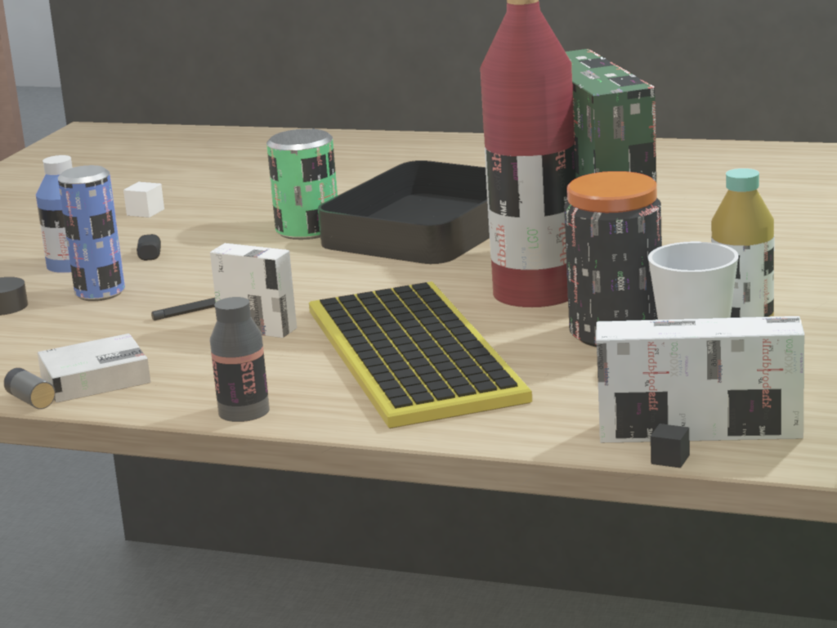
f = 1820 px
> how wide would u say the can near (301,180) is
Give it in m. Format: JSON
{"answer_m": 0.07}
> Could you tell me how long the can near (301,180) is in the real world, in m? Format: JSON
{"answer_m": 0.12}
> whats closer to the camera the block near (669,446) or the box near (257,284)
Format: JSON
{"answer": "block"}
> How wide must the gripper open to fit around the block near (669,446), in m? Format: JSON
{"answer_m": 0.03}
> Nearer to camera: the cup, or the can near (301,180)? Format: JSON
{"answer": "cup"}
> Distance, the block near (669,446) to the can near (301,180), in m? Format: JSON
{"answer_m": 0.70}
